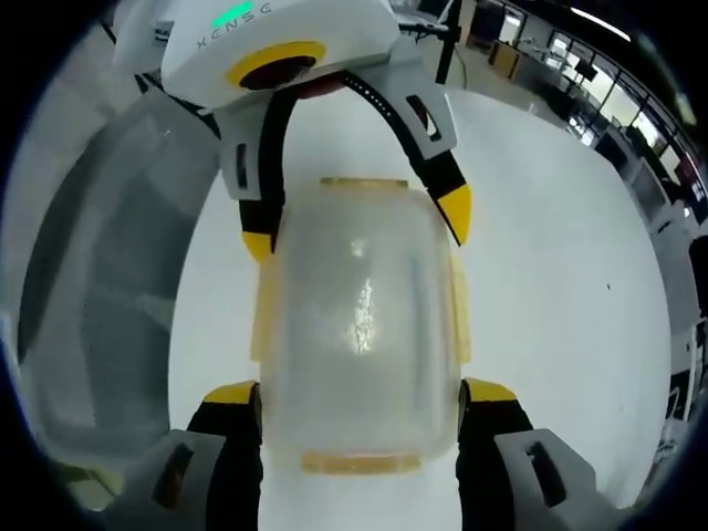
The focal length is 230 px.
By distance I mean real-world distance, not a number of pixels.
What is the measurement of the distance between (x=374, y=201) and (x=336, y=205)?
30mm

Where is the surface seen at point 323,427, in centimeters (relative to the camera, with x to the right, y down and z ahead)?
(-2.2, 10.1, 12.8)

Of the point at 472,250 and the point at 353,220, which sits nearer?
the point at 353,220

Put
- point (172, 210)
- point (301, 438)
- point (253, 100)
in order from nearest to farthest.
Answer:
point (253, 100) < point (301, 438) < point (172, 210)

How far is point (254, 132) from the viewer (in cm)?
9.3

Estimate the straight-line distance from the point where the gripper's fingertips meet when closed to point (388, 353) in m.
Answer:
0.025

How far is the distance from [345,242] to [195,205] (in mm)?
359

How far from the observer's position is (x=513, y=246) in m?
0.228

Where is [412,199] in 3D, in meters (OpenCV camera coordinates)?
(0.045, -0.060, 0.183)

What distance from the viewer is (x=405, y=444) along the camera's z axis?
0.394 ft

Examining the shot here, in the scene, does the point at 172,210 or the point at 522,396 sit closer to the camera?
the point at 522,396

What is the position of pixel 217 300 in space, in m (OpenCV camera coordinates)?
(-0.135, 0.027, 0.196)

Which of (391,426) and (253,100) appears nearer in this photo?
(253,100)

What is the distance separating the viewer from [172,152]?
247 millimetres

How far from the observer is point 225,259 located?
21.2 cm

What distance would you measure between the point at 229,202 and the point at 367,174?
167mm

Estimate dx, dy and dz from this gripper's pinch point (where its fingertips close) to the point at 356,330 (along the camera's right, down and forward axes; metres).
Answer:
(-0.012, -0.016, 0.029)

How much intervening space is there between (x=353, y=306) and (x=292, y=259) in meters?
0.055

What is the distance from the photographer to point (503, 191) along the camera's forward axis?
0.261m

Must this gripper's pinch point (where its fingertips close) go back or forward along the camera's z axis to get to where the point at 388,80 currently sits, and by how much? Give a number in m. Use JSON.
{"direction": "back", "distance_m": 0.051}

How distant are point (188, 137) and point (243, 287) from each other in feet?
0.879

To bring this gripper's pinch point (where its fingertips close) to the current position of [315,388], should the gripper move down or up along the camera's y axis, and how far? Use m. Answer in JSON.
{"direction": "down", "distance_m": 0.021}

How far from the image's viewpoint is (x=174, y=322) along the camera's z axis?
185mm

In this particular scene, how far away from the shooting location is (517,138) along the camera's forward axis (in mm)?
327

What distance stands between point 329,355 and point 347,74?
162 millimetres

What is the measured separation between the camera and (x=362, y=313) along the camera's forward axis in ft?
0.529

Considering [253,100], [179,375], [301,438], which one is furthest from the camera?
[179,375]
